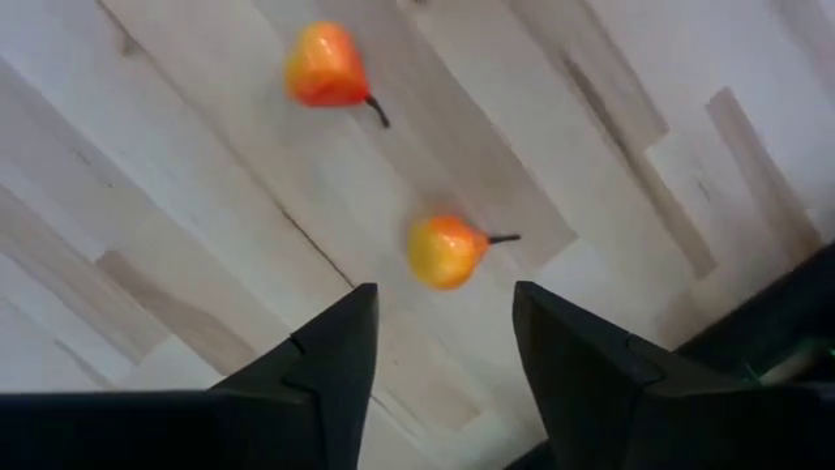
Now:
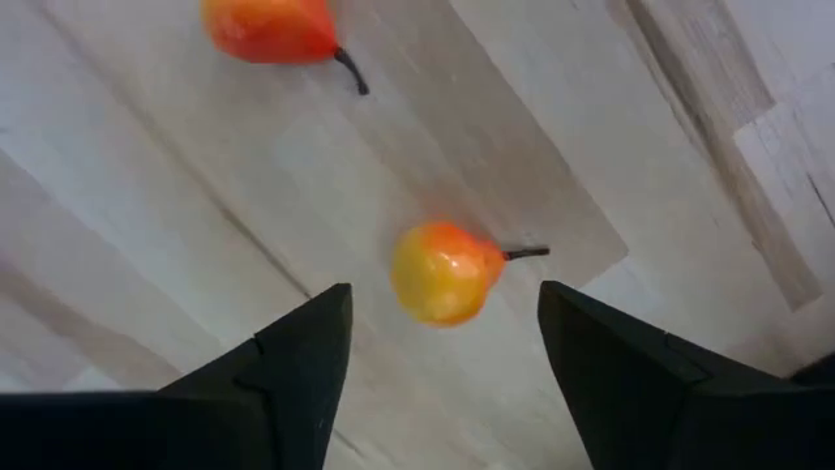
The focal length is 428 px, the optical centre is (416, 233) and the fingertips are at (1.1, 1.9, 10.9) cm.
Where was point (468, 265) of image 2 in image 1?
[462, 245]
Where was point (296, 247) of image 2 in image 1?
[336, 238]
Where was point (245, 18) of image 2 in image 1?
[317, 82]
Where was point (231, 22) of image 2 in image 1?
[307, 84]
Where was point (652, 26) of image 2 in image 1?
[582, 77]
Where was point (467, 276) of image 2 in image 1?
[461, 253]
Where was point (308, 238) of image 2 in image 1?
[345, 230]
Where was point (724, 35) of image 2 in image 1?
[632, 86]
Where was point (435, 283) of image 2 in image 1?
[438, 258]
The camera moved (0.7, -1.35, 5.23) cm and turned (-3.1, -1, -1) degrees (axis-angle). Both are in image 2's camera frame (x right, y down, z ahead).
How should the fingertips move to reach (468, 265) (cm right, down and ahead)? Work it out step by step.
In image 1: (462, 245)
Lens distortion: small
Corrected for the turn = (462, 245) rotated by (3.1, 1, 1) degrees = (470, 223)
Parallax in y = 223 − 265 = -42 px
Pixels from centre = 223 − 233 = -10 px
Depth = (focal length × move down − pixels from centre × move ahead) ÷ parallax = (428 × (-1.35) − (-10) × 5.23) ÷ (-42) = (-577.8 − (-52.3)) ÷ (-42) = -525.5 ÷ (-42) = 12.5 cm
Right of the camera = (x − centre x) × depth ÷ focal length = (468 − 416) × 12.5 ÷ 428 = 1.5 cm
Down from the camera = (y − centre y) × depth ÷ focal length = (265 − 233) × 12.5 ÷ 428 = 0.9 cm
From the fingertips = (right, down, depth) − fingertips = (1.5, 0.9, 12.5) − (1.1, 1.9, 10.9) = (0.4, -1.0, 1.6) cm
Would closing now pinch that exact spot? no
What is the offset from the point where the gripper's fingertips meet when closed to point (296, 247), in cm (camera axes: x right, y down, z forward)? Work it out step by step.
In image 1: (336, 238)
Lens distortion: small
Corrected for the turn = (336, 238) rotated by (3.1, 1, 1) degrees = (344, 214)
Parallax in x = 344 − 296 = 48 px
Pixels from centre = 344 − 416 = -72 px
Depth = (focal length × move right − pixels from centre × move ahead) ÷ parallax = (428 × 0.7 − (-72) × 5.23) ÷ 48 = (299.6 − (-376.56)) ÷ 48 = 676.16 ÷ 48 = 14.1 cm
Right of the camera = (x − centre x) × depth ÷ focal length = (296 − 416) × 14.1 ÷ 428 = -4.0 cm
Down from the camera = (y − centre y) × depth ÷ focal length = (247 − 233) × 14.1 ÷ 428 = 0.5 cm
From the fingertips = (right, down, depth) − fingertips = (-4.0, 0.5, 14.1) − (1.1, 1.9, 10.9) = (-5.1, -1.4, 3.2) cm
Would closing now pinch that exact spot? no
